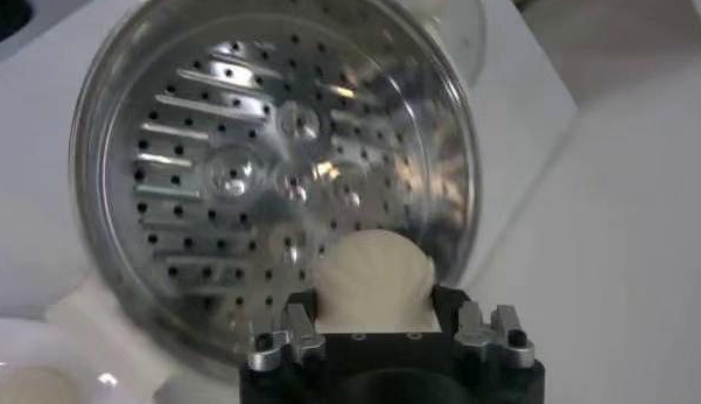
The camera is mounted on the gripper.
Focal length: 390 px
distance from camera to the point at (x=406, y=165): 15 inches
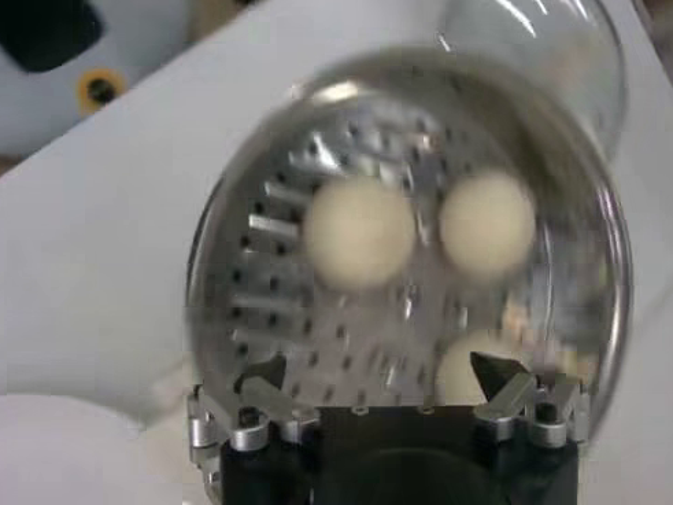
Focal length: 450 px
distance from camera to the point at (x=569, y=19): 22 inches
